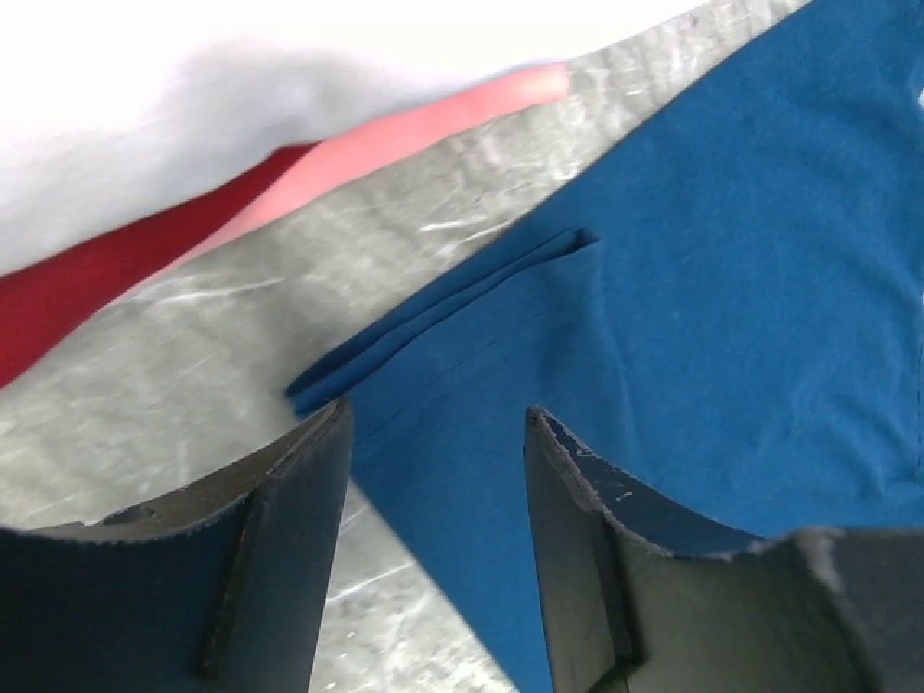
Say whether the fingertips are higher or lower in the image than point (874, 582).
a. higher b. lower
a
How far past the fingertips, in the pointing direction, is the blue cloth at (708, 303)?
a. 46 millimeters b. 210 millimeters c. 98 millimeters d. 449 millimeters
c
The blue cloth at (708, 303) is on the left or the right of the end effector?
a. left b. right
b
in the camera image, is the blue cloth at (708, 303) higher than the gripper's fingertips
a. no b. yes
b
